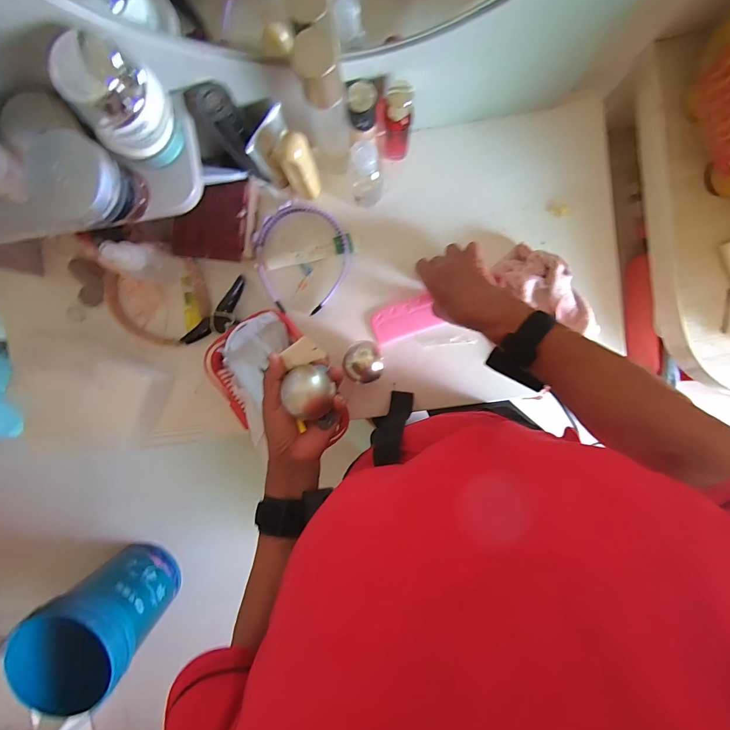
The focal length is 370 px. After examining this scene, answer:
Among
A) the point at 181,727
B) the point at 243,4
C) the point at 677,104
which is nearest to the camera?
the point at 181,727

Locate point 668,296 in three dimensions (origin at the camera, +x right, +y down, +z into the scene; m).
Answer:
(0.389, -0.089, 0.475)

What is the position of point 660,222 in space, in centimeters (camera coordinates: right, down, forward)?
(37.4, -18.1, 47.0)

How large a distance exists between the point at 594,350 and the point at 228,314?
0.43m

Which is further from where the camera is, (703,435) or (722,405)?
(722,405)

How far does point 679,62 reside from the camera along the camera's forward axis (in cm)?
42.3

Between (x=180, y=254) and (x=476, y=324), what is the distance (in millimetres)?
384

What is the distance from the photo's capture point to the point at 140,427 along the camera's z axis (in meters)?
0.51

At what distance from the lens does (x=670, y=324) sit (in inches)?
18.94

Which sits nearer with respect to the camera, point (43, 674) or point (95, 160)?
point (95, 160)

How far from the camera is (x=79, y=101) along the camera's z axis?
0.975ft

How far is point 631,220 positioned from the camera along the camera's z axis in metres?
0.59

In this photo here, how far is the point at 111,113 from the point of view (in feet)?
0.99

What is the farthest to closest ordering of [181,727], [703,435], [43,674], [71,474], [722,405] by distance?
[71,474]
[722,405]
[43,674]
[703,435]
[181,727]

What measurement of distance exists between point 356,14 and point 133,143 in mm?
274

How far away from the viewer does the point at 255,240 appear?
502mm

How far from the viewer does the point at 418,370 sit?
0.53m

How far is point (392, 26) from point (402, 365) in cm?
46.0

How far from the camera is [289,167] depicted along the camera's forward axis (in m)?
0.41

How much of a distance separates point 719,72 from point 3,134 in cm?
68.1

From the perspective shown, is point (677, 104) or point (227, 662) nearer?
point (227, 662)

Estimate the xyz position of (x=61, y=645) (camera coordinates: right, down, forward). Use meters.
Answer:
(-0.811, 0.751, 0.988)

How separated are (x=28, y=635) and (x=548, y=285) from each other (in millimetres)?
1414
